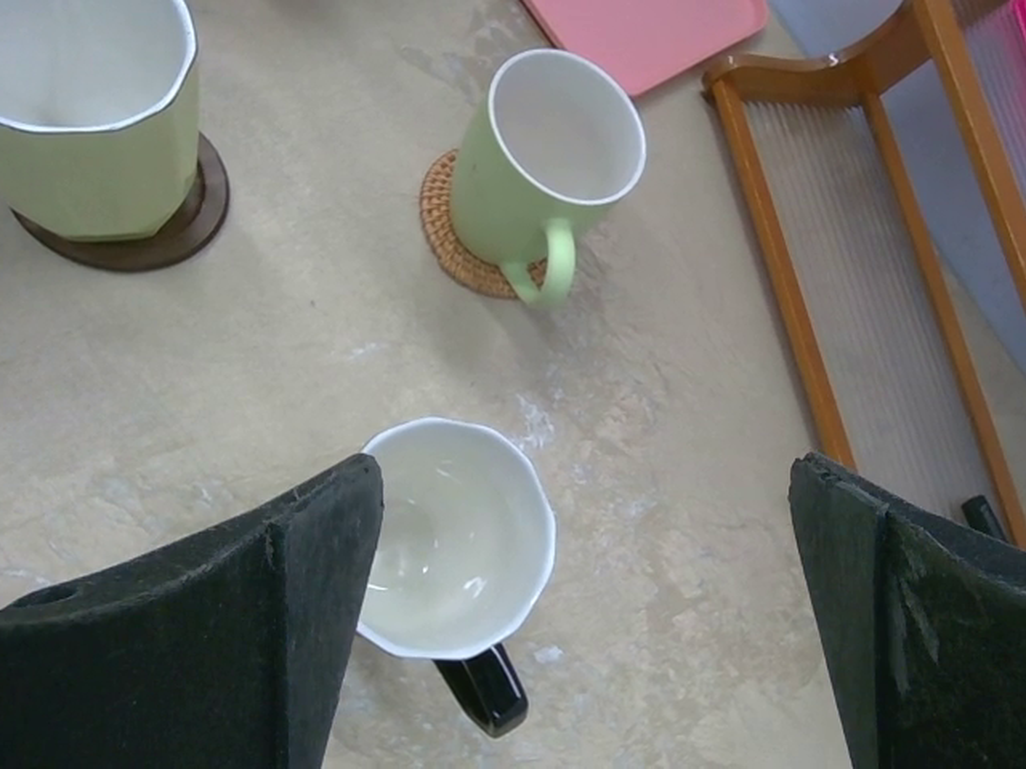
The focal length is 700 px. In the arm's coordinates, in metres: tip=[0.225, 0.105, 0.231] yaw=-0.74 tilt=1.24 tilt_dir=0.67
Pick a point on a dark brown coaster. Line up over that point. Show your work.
Dark brown coaster: at (143, 255)
Spot straight below the gripper: (393, 551)
Error right in the image ~ -0.129 m
Error up in the image ~ 0.129 m
Image right, in the arm's axes = (cos(yaw), sin(yaw)) = (cos(-0.74), sin(-0.74)) = (0.738, -0.674)
Image up, in the arm's axes = (-sin(yaw), cos(yaw)) = (0.674, 0.738)
Move = error right * image right + error up * image up = -0.129 * (0.738, -0.674) + 0.129 * (0.674, 0.738) = (-0.008, 0.182) m
Goal = tip + move = (0.225, 0.105) + (-0.008, 0.182) = (0.217, 0.287) m
Length of the move = sqrt((-0.008)**2 + 0.182**2) = 0.182 m
Already lined up (within 0.02 m)? 0.182 >= 0.02, so no
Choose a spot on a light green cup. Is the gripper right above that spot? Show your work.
Light green cup: at (563, 152)
Spot straight below the gripper: (393, 551)
Error right in the image ~ 0.059 m
Error up in the image ~ 0.205 m
Image right, in the arm's axes = (cos(yaw), sin(yaw)) = (cos(-0.74), sin(-0.74)) = (0.738, -0.674)
Image up, in the arm's axes = (-sin(yaw), cos(yaw)) = (0.674, 0.738)
Move = error right * image right + error up * image up = 0.059 * (0.738, -0.674) + 0.205 * (0.674, 0.738) = (0.182, 0.112) m
Goal = tip + move = (0.225, 0.105) + (0.182, 0.112) = (0.407, 0.217) m
Length of the move = sqrt(0.182**2 + 0.112**2) = 0.214 m
Lined up (within 0.02 m)? 0.214 >= 0.02, so no
